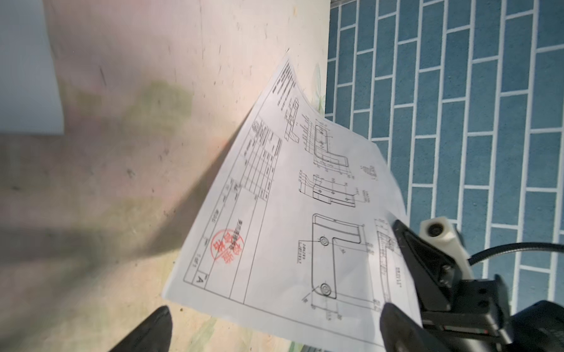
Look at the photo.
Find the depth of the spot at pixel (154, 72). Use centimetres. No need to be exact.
12 centimetres
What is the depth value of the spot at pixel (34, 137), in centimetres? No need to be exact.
8 centimetres
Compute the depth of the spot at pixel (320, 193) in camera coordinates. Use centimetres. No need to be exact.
20 centimetres
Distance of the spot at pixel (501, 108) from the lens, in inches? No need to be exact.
16 inches
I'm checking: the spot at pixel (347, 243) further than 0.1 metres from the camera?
yes
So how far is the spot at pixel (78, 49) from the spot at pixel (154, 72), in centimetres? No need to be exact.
3 centimetres
